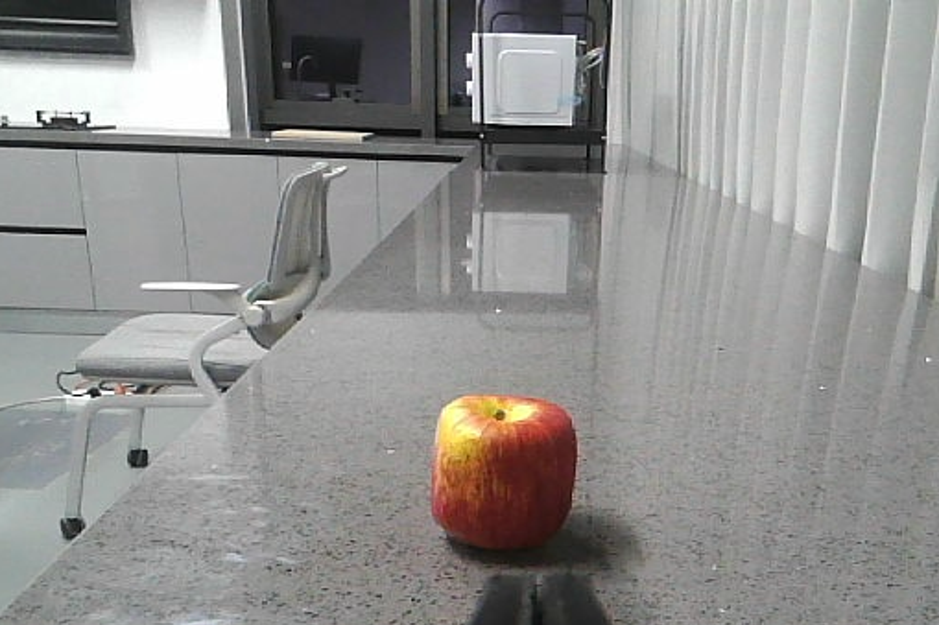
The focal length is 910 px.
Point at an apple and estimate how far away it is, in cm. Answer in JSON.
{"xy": [502, 461], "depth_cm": 39.6}
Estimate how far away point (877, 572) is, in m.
0.417
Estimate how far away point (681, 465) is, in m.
0.535
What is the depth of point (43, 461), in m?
2.651
